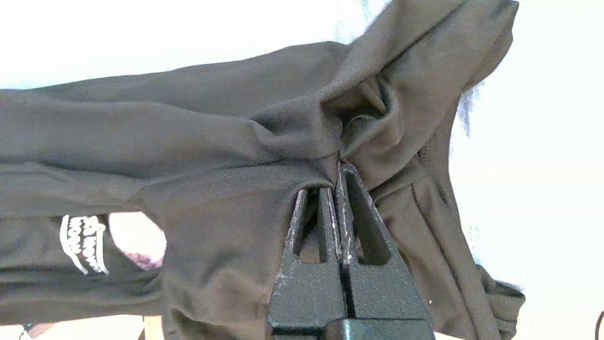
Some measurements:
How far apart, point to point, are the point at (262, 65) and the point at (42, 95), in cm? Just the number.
15.7
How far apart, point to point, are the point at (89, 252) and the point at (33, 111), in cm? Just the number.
10.4
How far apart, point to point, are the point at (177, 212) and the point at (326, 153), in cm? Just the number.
9.3
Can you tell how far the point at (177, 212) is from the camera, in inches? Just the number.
6.8
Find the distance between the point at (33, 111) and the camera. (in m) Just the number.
0.199
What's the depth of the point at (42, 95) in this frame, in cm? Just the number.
20.8
